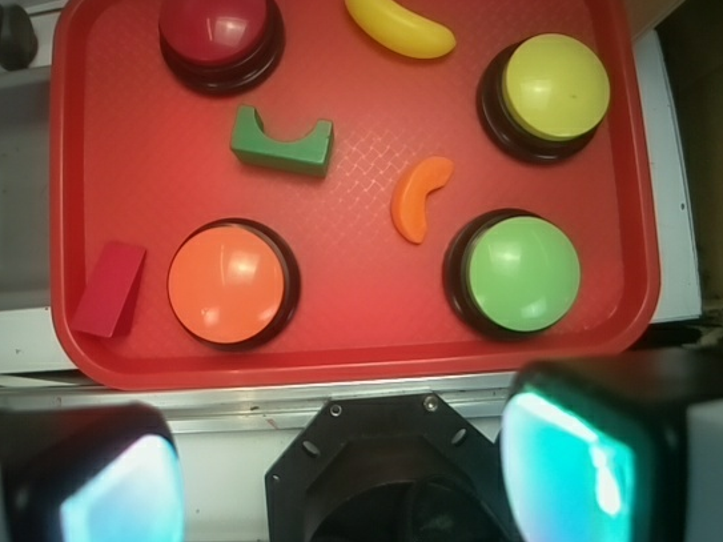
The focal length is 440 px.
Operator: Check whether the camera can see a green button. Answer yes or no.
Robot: yes
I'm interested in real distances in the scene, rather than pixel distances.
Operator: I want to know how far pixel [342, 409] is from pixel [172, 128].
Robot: approx. 22.1 centimetres
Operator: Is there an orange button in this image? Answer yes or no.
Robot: yes
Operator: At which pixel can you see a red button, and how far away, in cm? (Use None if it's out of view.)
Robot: [219, 20], 26.9 centimetres
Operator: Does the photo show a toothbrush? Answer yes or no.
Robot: no
